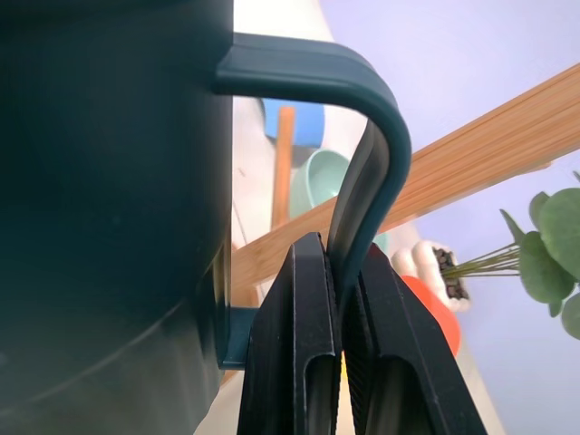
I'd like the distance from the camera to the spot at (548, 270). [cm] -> 37.9 centimetres or so.
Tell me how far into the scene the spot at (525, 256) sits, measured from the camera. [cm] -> Its depth is about 38.3 centimetres.
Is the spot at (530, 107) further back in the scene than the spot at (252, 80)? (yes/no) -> Yes
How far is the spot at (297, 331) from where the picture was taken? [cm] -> It's roughly 6.1 centimetres from the lens.
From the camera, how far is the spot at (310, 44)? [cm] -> 6.3 centimetres or so.
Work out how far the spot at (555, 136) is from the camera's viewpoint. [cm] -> Estimated at 11.7 centimetres.
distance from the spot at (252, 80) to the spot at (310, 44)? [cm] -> My estimate is 1.5 centimetres.
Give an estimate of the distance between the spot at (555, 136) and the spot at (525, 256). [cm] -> It comes to 32.4 centimetres.
